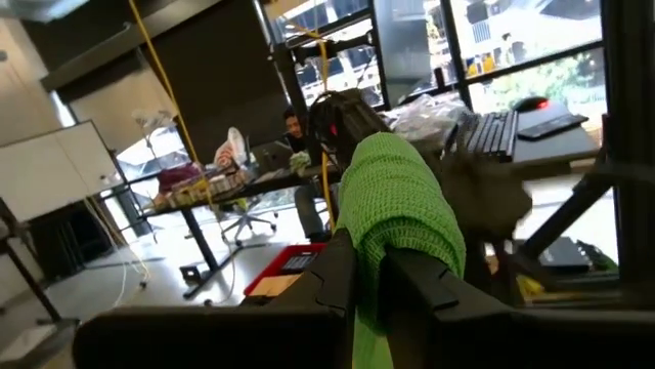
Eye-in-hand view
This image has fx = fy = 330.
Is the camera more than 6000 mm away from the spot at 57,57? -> No
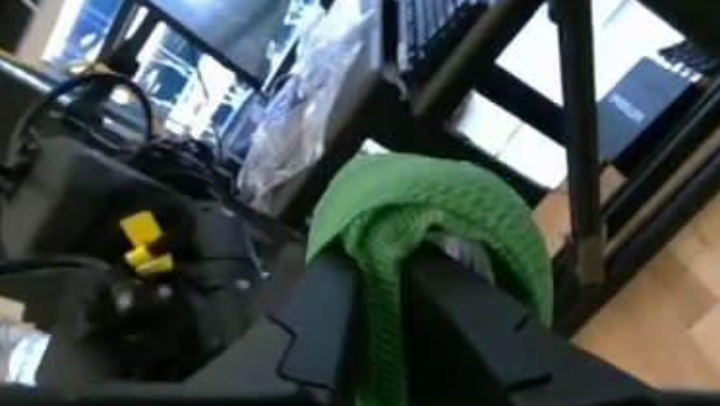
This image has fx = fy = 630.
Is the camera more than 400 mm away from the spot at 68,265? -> No
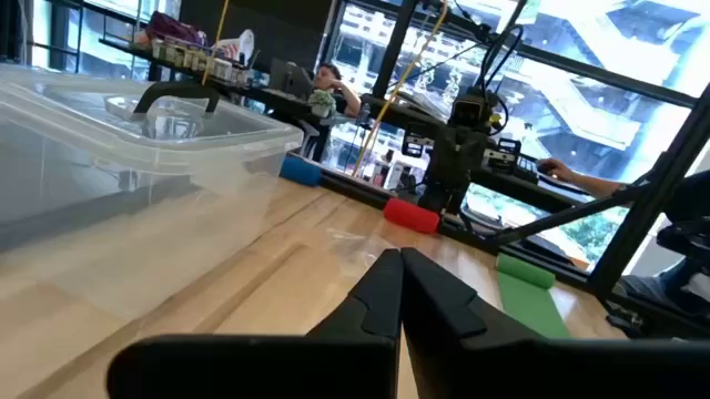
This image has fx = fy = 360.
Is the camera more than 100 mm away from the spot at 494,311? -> No
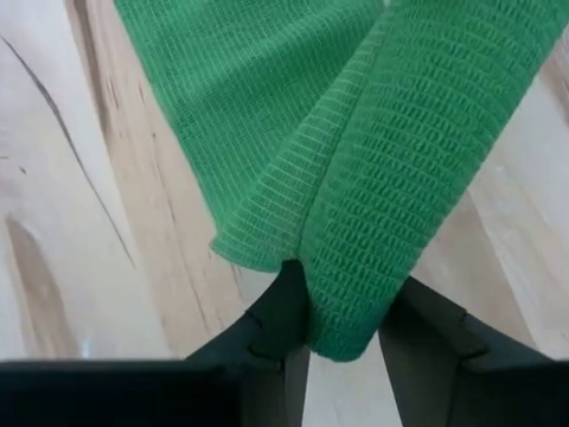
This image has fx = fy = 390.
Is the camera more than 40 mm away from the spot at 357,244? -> Yes
